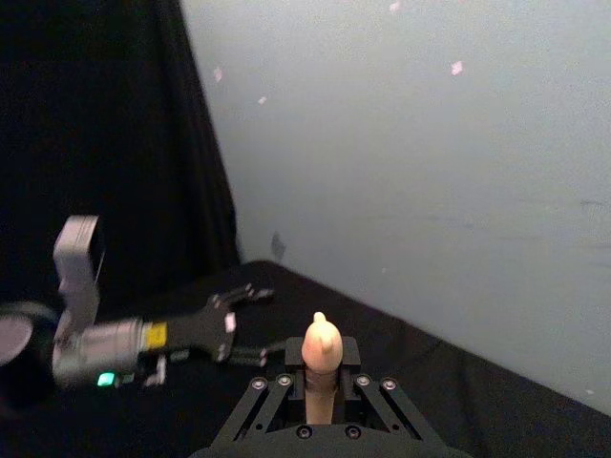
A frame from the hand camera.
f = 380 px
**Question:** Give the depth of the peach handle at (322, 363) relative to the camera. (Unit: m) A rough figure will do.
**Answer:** 0.14 meters from the camera.

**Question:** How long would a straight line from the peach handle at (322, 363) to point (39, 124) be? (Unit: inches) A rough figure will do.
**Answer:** Around 35 inches, point to point.

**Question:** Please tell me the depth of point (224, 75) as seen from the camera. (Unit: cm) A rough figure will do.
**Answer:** 83 centimeters from the camera.

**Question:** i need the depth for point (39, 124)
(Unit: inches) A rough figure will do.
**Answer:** The depth is 30 inches.

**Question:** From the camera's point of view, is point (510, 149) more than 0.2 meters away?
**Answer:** Yep

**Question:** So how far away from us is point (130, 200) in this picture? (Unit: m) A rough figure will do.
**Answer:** Maybe 0.89 meters.

